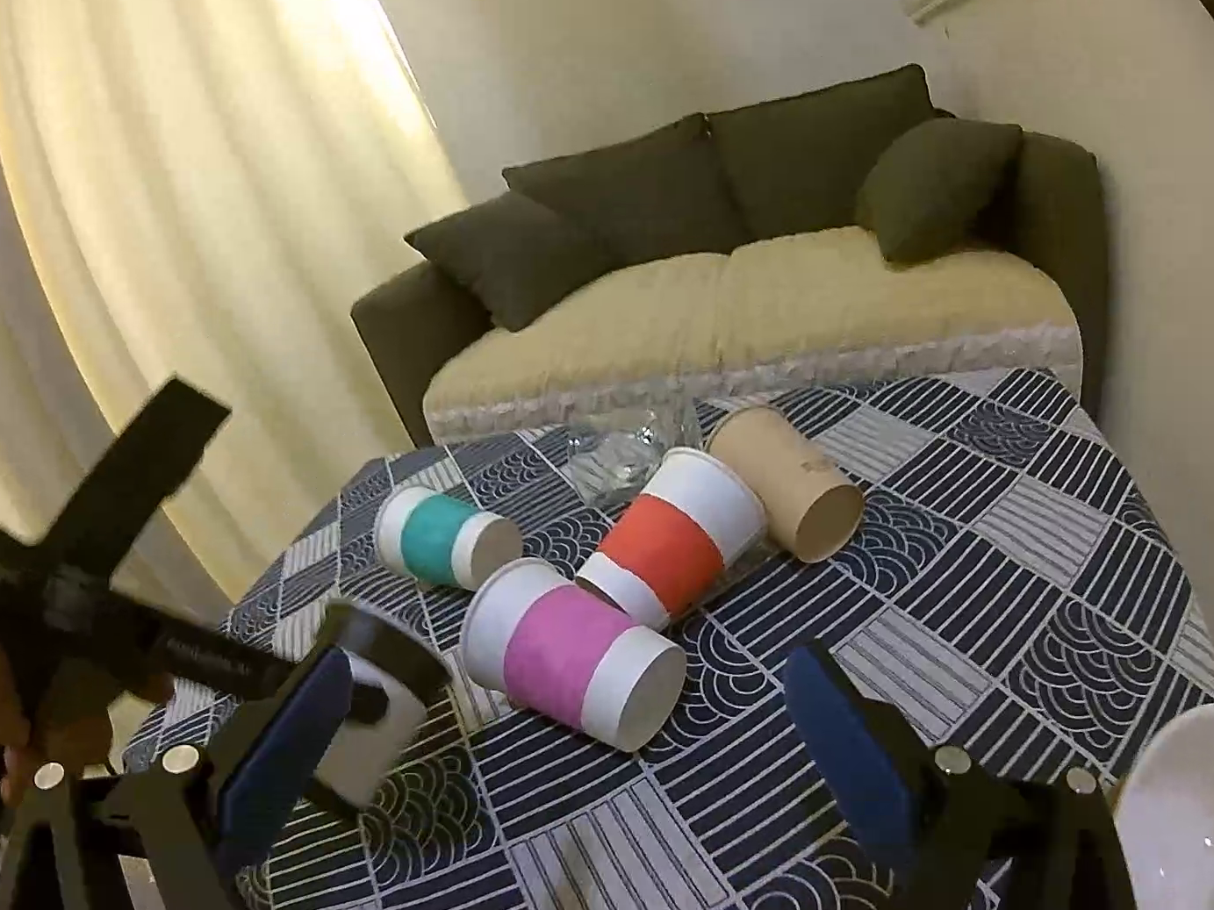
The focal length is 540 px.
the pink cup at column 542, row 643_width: 59 mm
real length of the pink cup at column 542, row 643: 107 mm
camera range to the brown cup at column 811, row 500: 255 mm
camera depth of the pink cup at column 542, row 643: 233 mm
